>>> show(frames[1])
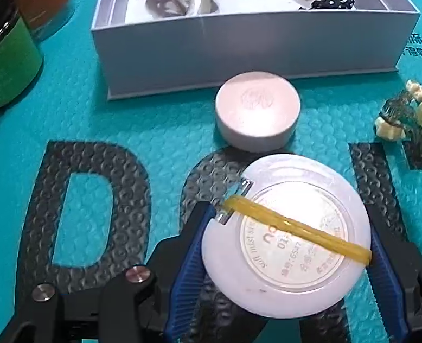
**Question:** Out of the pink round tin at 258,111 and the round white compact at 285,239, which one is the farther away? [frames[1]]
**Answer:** The pink round tin is more distant.

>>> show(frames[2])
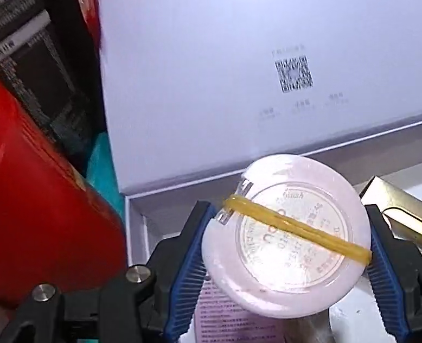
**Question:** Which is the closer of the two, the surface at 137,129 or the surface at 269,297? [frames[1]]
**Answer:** The closer one is the surface at 269,297.

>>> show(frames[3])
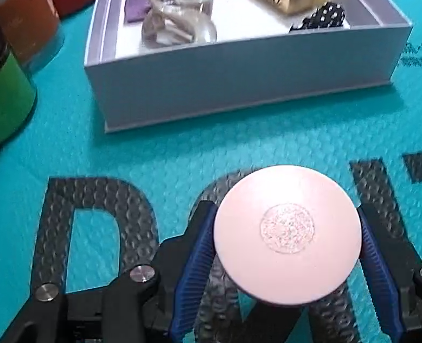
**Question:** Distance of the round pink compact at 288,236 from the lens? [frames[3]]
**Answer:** Depth: 0.105 meters.

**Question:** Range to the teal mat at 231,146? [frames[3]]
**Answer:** The depth is 0.211 meters.

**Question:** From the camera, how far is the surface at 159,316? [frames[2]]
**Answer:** Estimated at 0.074 meters.

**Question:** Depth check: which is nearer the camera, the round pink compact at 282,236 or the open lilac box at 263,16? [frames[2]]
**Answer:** The round pink compact, I think.

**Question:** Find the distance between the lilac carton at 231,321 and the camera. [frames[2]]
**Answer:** Roughly 0.176 meters from the viewpoint.

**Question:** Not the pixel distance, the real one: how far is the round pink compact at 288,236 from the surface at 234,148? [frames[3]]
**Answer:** About 0.112 meters, straight-line.

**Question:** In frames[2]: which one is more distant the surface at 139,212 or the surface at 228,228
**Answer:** Farther: the surface at 139,212

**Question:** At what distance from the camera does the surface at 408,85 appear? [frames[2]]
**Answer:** Depth: 0.173 meters.

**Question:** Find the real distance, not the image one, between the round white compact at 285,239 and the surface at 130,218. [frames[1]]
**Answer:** roughly 0.106 meters

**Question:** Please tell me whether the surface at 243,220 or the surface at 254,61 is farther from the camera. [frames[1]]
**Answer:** The more distant is the surface at 254,61.

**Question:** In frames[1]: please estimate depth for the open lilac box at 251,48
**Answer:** Its depth is about 0.198 meters.

